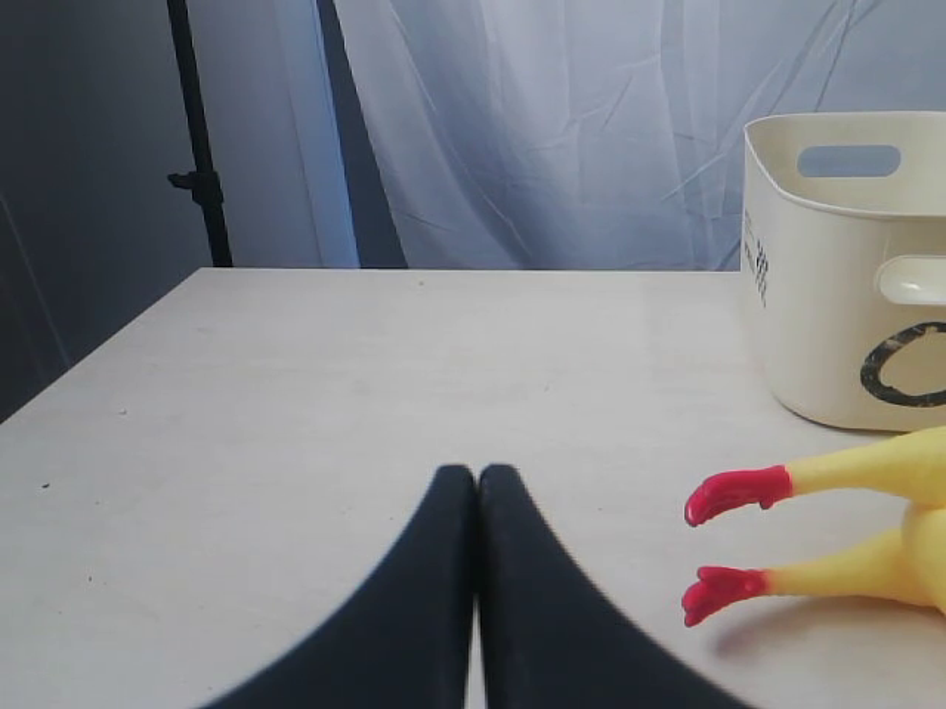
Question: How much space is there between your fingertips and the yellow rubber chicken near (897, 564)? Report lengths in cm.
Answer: about 27.9 centimetres

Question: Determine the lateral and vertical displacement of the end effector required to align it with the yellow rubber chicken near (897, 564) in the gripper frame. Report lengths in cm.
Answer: right: 18.2 centimetres, then down: 13.8 centimetres

